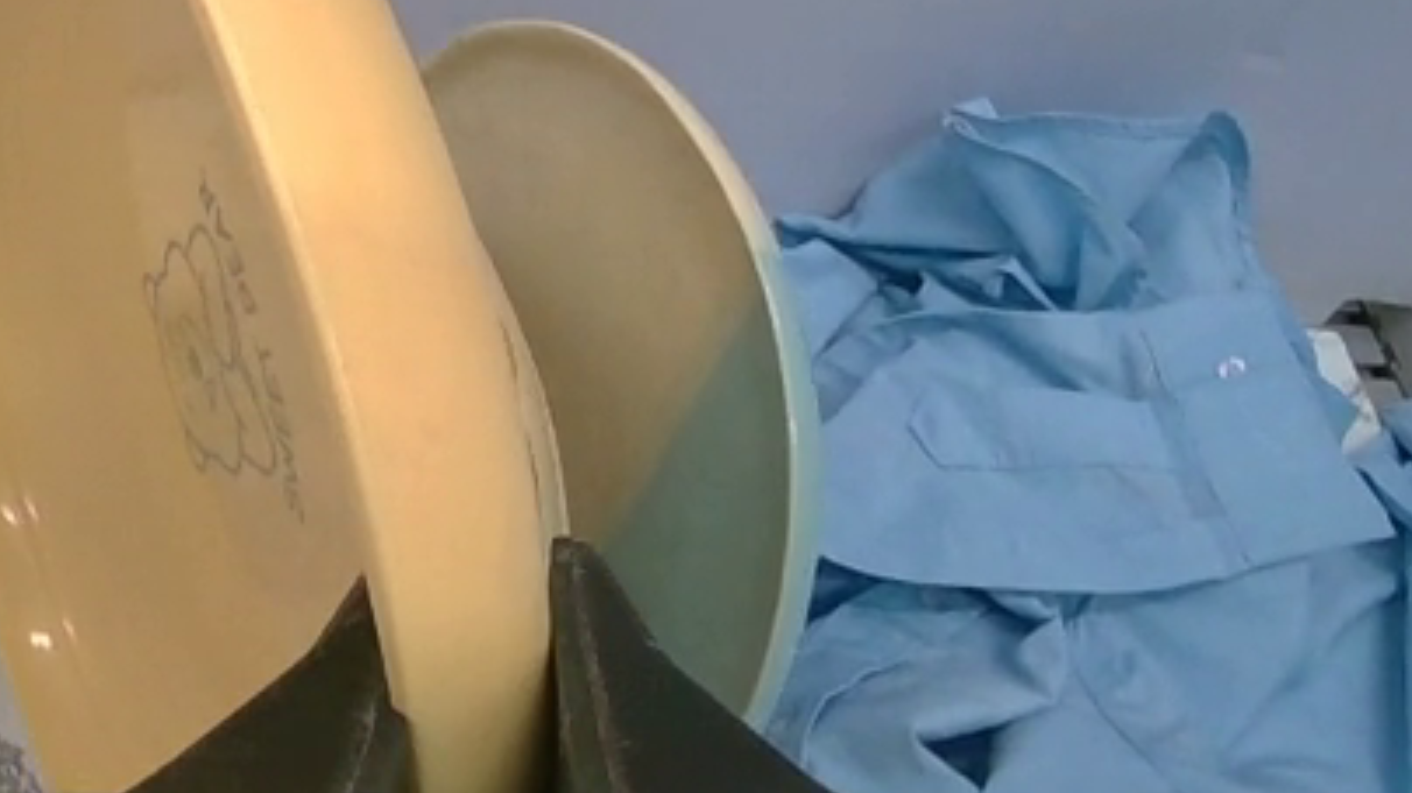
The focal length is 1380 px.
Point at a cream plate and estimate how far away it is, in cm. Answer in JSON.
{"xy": [623, 228], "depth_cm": 30.3}
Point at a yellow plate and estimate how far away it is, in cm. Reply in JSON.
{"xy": [211, 323], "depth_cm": 17.7}
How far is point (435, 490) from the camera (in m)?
0.10
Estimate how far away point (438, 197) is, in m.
0.10
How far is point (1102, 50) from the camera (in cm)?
49.8
